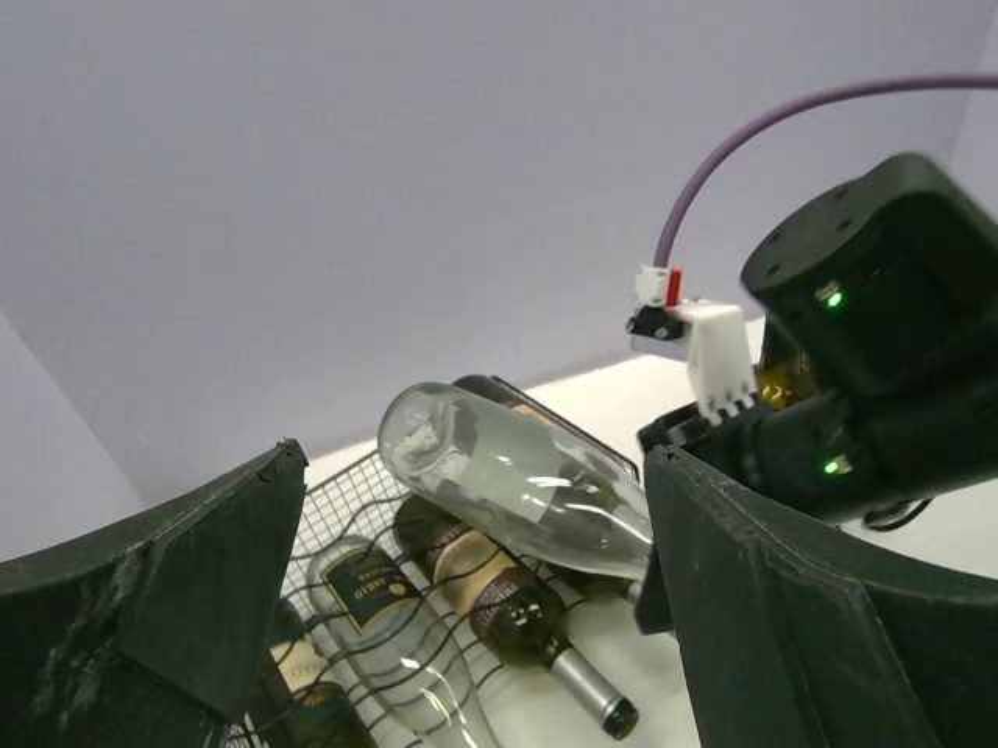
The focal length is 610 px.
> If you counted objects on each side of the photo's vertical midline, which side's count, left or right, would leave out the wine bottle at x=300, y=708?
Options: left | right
right
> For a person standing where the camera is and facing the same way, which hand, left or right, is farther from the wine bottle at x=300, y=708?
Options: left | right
right
